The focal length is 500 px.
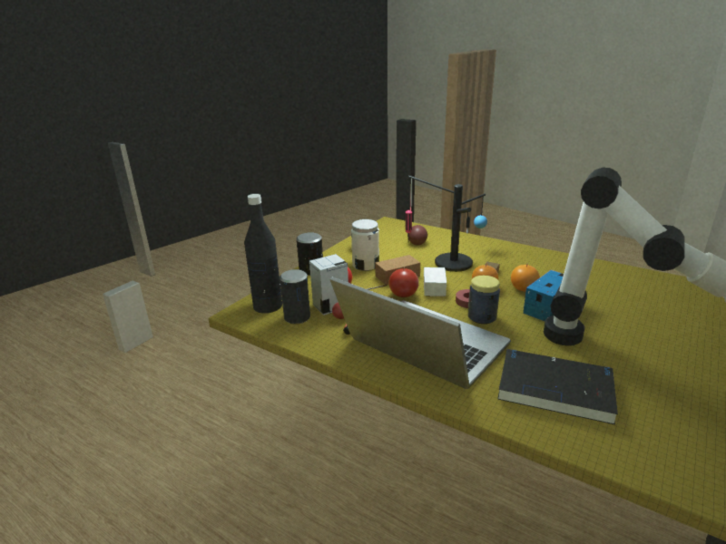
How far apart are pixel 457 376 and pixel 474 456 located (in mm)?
1219

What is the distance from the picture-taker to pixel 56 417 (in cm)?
229.6

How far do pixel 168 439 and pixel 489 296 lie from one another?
5.441 feet

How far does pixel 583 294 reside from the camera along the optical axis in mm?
1077

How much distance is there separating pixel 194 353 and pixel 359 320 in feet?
6.309

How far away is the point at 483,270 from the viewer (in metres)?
1.325

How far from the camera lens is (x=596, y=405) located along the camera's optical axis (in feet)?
2.962

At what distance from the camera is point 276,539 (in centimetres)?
172.3

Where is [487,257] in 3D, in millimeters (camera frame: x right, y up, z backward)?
(388, 44, -1541)

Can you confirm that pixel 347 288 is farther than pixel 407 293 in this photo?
No

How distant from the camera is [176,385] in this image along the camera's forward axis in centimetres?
248.1

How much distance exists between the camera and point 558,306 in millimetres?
1087

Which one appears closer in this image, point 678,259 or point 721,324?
point 678,259

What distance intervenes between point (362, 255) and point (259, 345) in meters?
0.428

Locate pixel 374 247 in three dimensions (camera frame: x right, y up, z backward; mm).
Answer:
(33, 70, -1448)

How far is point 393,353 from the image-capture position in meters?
1.079

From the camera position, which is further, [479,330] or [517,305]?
[517,305]

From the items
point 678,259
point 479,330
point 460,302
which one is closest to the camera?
point 678,259

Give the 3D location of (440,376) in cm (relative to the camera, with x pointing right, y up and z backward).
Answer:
(16.0, -21.6, -102.0)

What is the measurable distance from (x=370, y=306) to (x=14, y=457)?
1.969m

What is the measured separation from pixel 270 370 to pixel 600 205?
1.974 metres

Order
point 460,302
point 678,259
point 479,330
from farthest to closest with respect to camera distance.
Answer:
point 460,302 → point 479,330 → point 678,259

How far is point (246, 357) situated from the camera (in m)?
2.679
